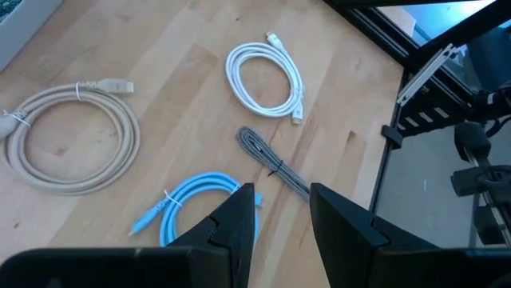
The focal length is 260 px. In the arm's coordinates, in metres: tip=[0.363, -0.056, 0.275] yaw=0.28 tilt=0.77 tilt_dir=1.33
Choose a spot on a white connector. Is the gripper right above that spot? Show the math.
White connector: at (108, 85)
Spot straight below the gripper: (177, 214)
Offset right in the image ~ -0.105 m
Offset up in the image ~ 0.162 m
Image right, in the arm's axes = (cos(yaw), sin(yaw)) = (cos(0.28), sin(0.28)) = (0.961, 0.276)
Image up, in the arm's axes = (-sin(yaw), cos(yaw)) = (-0.276, 0.961)
Move = offset right * image right + offset up * image up = -0.105 * (0.961, 0.276) + 0.162 * (-0.276, 0.961) = (-0.146, 0.127) m
Goal = tip + move = (0.363, -0.056) + (-0.146, 0.127) = (0.217, 0.071) m
Distance to move = sqrt((-0.146)**2 + 0.127**2) = 0.194 m
Lined up (within 0.02 m)? 0.194 >= 0.02, so no
